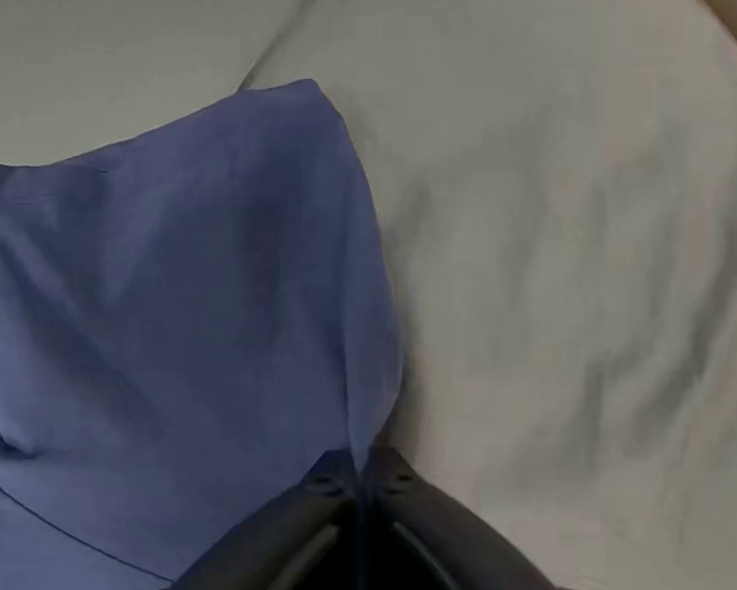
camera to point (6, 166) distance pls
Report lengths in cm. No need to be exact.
17 cm
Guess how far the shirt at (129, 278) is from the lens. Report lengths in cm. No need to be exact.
15 cm
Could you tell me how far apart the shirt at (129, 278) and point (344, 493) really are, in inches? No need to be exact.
5 in
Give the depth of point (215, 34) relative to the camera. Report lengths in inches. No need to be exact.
8 in
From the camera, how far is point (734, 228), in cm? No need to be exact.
17 cm
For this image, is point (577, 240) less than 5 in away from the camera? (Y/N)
N
